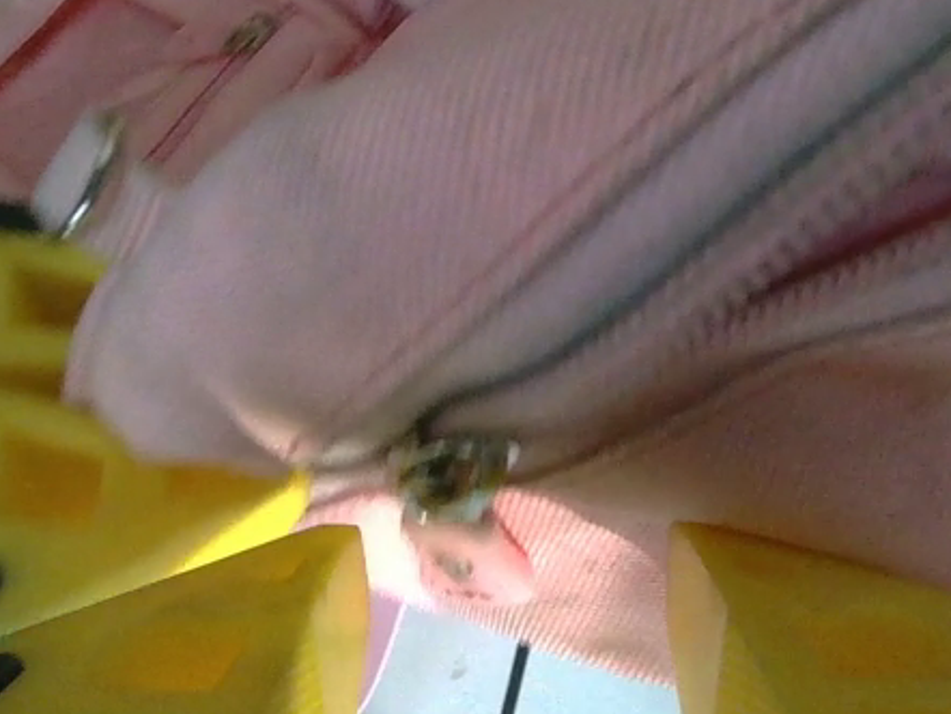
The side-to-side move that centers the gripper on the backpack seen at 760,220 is 17 millimetres to the right.
